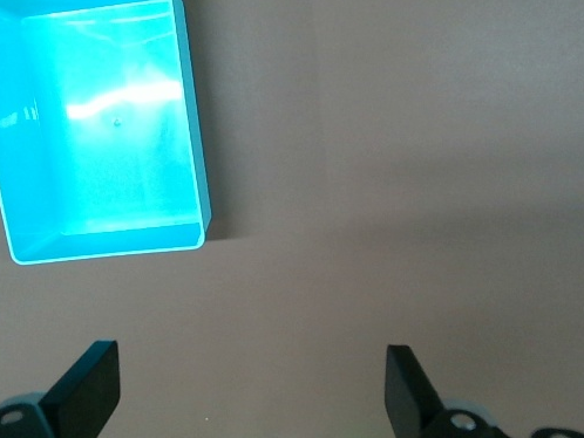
> Range to the bin near (103, 136)?
612 millimeters
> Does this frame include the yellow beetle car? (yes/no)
no
> What's the distance from my viewpoint to point (538, 326)?
667 millimeters
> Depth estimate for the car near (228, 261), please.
not in view
